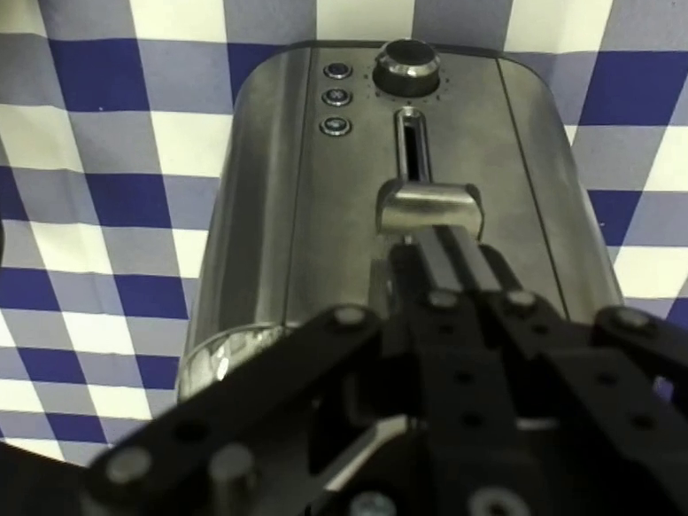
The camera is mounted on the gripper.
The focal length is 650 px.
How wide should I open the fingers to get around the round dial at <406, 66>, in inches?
1.0 inches
